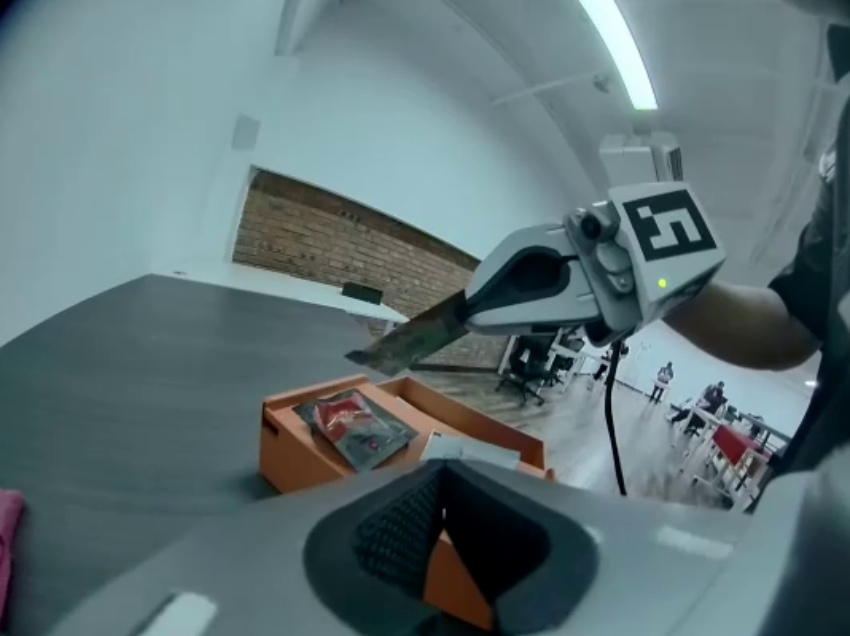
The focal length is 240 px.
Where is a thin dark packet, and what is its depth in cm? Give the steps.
Pixel: (408, 344)
Edges: (403, 323), (423, 358)
Apparent size = √((423 − 403)² + (358 − 323)²) = 40 px
Real size ≈ 3.2 cm
Depth = focal length × real size / apparent size = 240 × 3.2 / 40 = 19.2 cm
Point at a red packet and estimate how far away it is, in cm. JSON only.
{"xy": [344, 423], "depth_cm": 18.1}
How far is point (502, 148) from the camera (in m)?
2.033
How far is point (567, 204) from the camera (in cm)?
296.3
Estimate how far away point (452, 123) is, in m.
1.653
